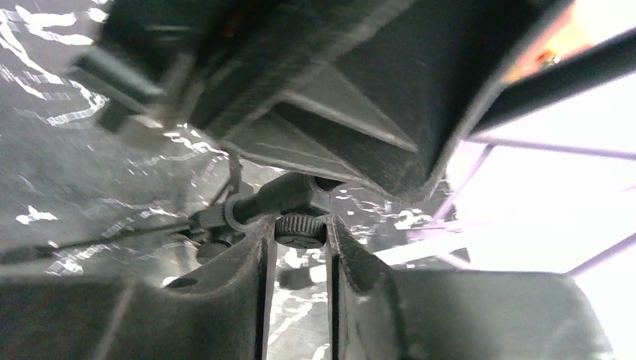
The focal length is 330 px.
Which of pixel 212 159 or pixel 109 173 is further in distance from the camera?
pixel 212 159

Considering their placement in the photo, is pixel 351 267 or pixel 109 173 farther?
pixel 109 173

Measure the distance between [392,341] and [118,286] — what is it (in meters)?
0.038

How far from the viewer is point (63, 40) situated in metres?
0.229

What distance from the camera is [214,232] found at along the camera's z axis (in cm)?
17.9

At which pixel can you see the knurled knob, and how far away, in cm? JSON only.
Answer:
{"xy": [300, 227], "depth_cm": 12.7}

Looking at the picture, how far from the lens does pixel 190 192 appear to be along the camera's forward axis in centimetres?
26.2

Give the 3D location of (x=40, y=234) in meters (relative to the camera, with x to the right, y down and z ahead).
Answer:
(-0.167, 0.031, 0.193)

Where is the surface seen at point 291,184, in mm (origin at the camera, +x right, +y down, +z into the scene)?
(-11, 1, 137)

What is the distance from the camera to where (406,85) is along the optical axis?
0.234 feet

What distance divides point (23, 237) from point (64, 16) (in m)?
0.160

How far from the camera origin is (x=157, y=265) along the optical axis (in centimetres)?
23.1

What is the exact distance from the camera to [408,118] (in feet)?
0.263

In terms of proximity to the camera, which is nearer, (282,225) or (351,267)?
(351,267)

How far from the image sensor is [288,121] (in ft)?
0.272

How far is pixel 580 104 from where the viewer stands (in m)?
0.472

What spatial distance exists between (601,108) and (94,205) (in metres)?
0.616

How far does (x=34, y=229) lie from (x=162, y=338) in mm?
203
